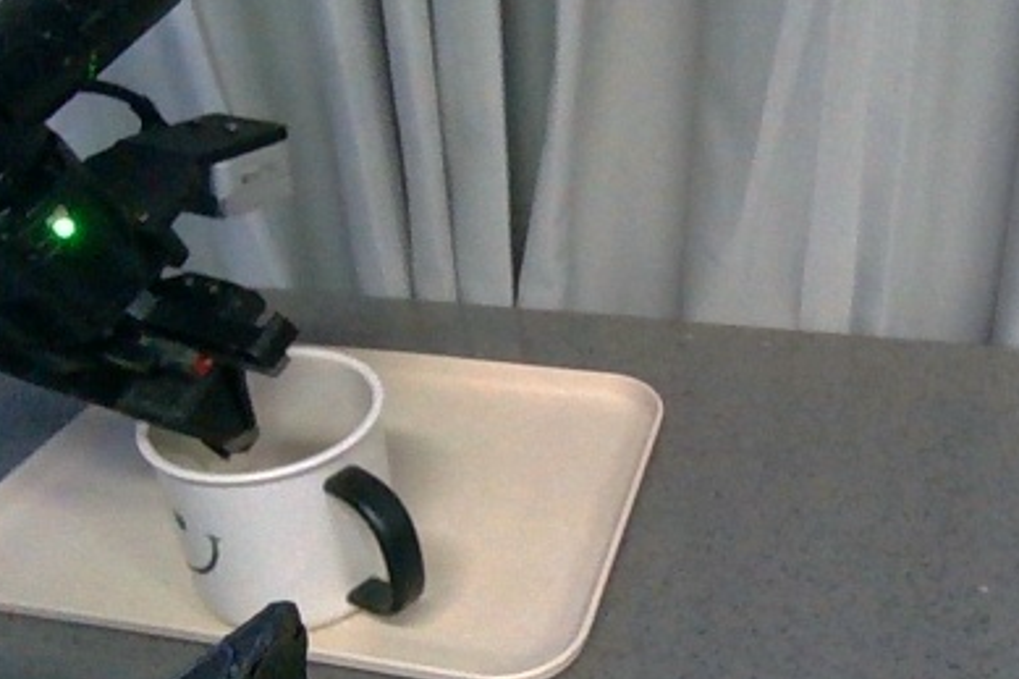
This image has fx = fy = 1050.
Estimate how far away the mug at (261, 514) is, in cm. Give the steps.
Physical span ~ 8.6 cm
Opposite edges: (182, 547), (388, 462)
Span in the image = sqrt((388 - 182)**2 + (547 - 462)**2) = 223 px
Distance = focal length * physical span / span in the image = 1050 * 8.6 / 223 = 40.5 cm
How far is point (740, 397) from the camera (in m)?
0.591
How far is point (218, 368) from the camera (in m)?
0.395
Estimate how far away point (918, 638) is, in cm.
42.7
